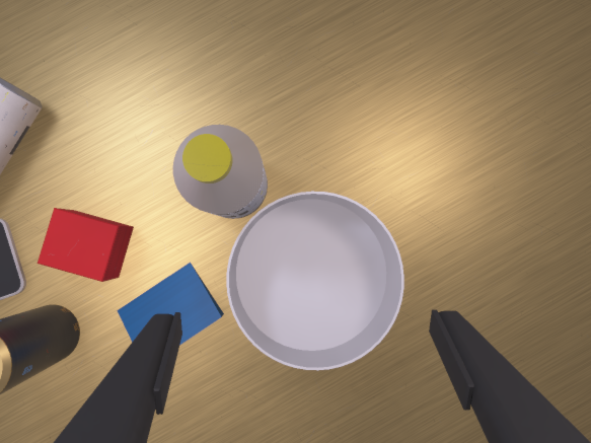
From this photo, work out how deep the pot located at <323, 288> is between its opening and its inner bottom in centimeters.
around 6 centimeters
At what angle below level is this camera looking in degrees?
around 88 degrees
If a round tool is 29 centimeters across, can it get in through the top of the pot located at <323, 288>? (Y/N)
N
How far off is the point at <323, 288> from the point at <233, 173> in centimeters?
around 19 centimeters
